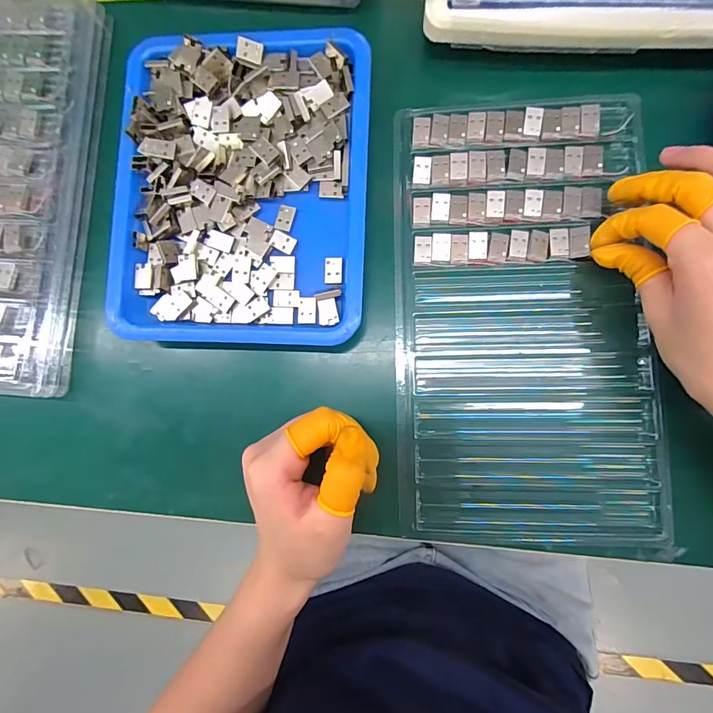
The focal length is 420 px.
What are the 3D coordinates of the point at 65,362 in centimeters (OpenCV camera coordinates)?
(-21.1, 0.4, 30.2)

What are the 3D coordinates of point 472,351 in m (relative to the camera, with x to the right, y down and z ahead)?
(0.080, -0.003, 0.286)

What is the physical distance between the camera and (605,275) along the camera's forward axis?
26.3cm

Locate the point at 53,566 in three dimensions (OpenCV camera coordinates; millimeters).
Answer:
(-833, 577, 1146)

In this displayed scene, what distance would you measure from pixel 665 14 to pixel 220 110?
0.944 feet

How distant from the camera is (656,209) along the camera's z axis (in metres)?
0.224

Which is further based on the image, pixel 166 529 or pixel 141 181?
pixel 166 529

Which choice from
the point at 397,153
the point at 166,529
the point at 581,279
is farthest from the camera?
the point at 166,529

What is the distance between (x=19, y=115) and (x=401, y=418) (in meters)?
0.347

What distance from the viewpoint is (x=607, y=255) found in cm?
25.5

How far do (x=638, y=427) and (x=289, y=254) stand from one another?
25.4 cm

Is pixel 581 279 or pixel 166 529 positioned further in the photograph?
pixel 166 529

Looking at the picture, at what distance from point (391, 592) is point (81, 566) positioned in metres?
1.202

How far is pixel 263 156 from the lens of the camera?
283 millimetres

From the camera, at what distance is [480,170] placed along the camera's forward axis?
284mm

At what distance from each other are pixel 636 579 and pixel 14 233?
1.215 m

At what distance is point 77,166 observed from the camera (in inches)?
12.09

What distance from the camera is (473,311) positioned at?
0.940 ft

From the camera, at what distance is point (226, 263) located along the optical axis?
0.293 m

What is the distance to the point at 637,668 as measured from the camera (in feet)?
3.062

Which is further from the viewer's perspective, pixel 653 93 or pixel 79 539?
pixel 79 539

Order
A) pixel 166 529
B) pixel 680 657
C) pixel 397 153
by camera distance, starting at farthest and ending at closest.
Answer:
1. pixel 166 529
2. pixel 680 657
3. pixel 397 153

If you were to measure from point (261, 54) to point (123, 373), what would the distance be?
0.245 meters
